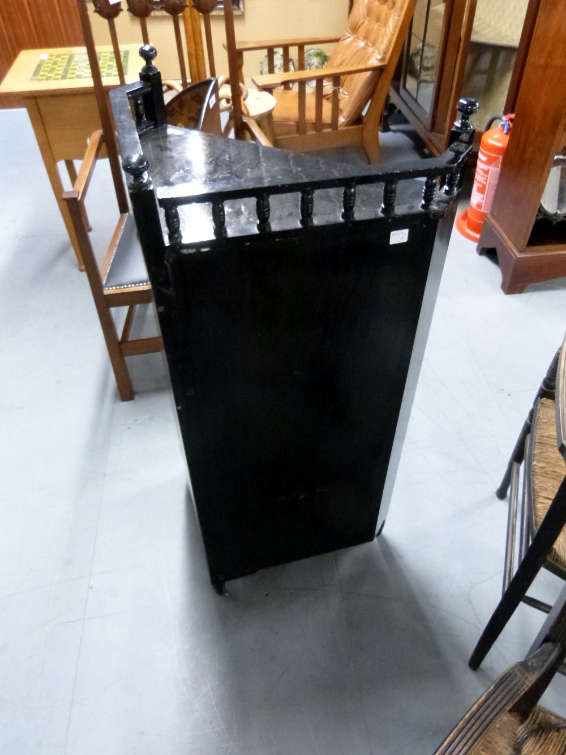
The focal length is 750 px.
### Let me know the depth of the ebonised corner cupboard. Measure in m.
1.37 metres.

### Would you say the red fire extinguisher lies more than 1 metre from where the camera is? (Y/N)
Y.

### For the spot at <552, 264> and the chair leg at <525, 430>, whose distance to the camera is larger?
The spot at <552, 264>.

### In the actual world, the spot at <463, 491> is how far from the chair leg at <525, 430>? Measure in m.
0.31 metres.

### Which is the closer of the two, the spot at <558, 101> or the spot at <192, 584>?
The spot at <192, 584>.

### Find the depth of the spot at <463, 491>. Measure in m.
1.99 metres.

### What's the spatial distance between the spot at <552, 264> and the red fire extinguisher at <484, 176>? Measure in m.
0.44 metres.

